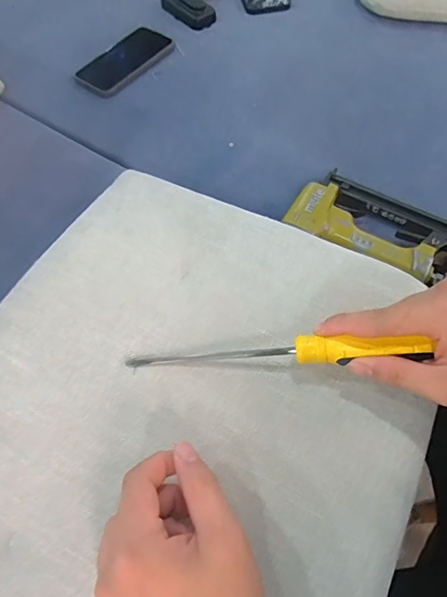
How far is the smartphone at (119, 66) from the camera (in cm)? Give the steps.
Opposite edges: (88, 89), (161, 34)
True span across the line of sight ≈ 14.8 cm
Span in the image = √((161 − 88)² + (89 − 34)²) = 91 px
Focal length ≈ 440 px
Distance = focal length × true span / span in the image = 440 × 14.8 / 91 = 71.6 cm
